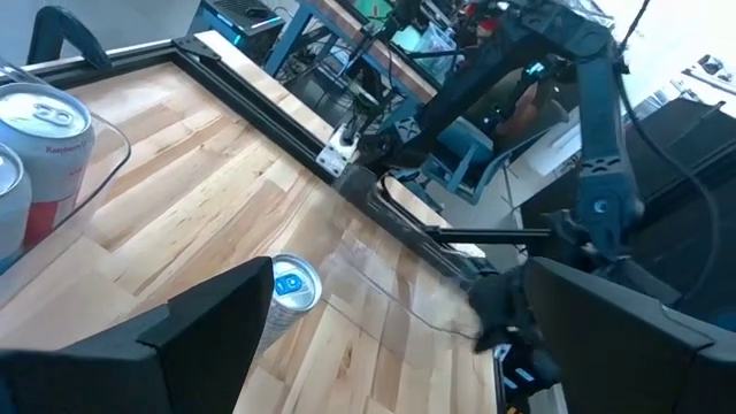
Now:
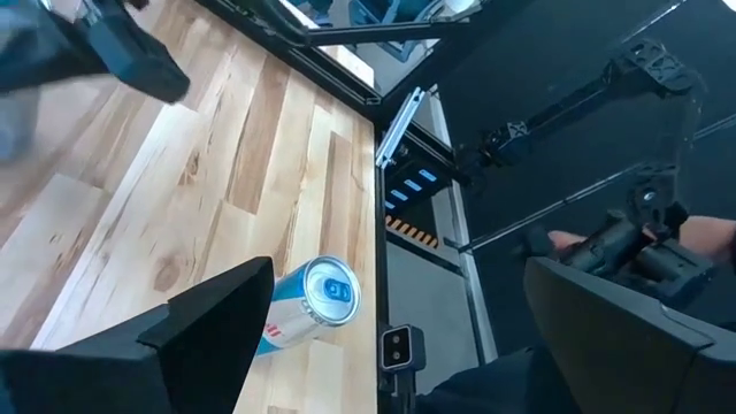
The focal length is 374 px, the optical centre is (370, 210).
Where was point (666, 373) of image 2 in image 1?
on the gripper
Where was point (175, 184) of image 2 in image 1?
[334, 378]
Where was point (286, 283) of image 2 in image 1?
out of view
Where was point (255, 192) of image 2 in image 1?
[394, 387]
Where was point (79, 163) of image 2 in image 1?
[271, 357]
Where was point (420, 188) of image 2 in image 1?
[532, 378]
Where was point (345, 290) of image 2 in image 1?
out of view
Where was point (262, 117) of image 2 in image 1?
[399, 308]
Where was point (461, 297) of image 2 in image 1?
out of view
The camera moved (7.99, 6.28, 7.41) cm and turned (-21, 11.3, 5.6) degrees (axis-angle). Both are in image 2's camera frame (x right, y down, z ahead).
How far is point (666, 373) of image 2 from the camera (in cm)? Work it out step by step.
Same point in image 1: it moves with the camera, so can't triangulate
Depth by eye ≈ 6.3 cm
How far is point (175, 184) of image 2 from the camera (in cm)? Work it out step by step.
Same point in image 1: (334, 378)
Lens distortion: small
Without the rotation = (334, 378) rotated by (21, -11.3, -5.6) degrees = (273, 240)
Disparity in x = 273 − 175 = 98 px
Pixels from centre = 273 − 370 = -97 px
Depth = (focal length × move right − pixels from centre × move ahead) ÷ disparity = (374 × 7.99 − (-97) × 7.41) ÷ 98 = (2988.26 − (-718.77)) ÷ 98 = 3707.03 ÷ 98 = 37.8 cm
